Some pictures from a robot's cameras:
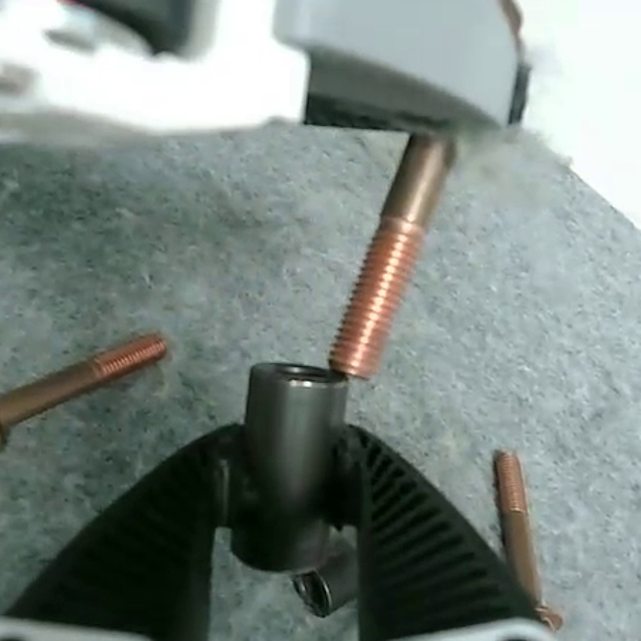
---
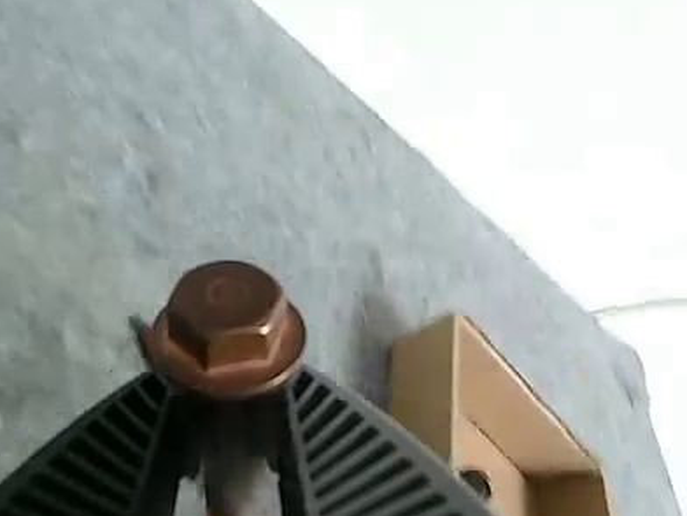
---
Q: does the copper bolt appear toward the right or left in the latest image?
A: Left.
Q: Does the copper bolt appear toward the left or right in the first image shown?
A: Right.
